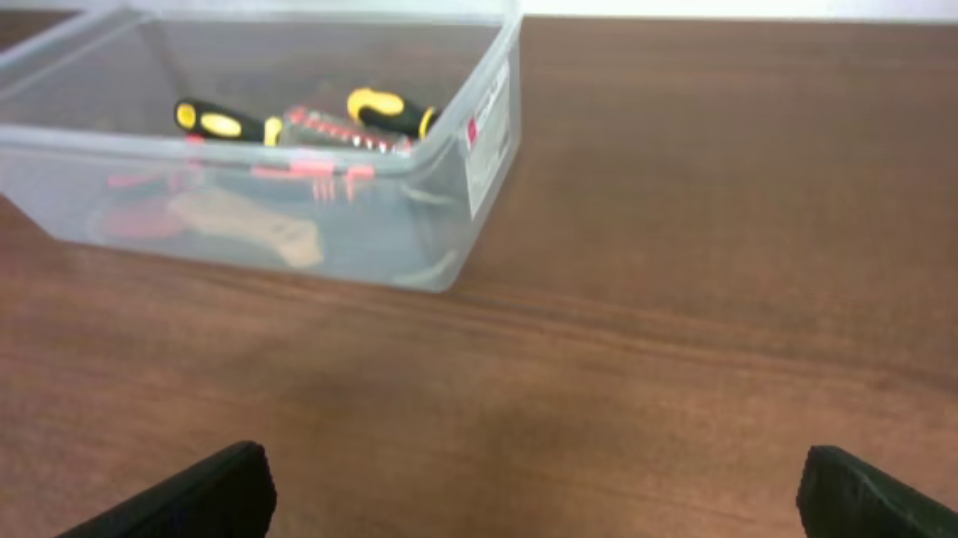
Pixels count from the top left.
How far ahead of your fingertips is the white label, counting only the way the gripper faces?
23.8 centimetres.
Alignment to the white label, two components please: lateral and vertical.
Left by 3.0 centimetres and up by 1.3 centimetres.
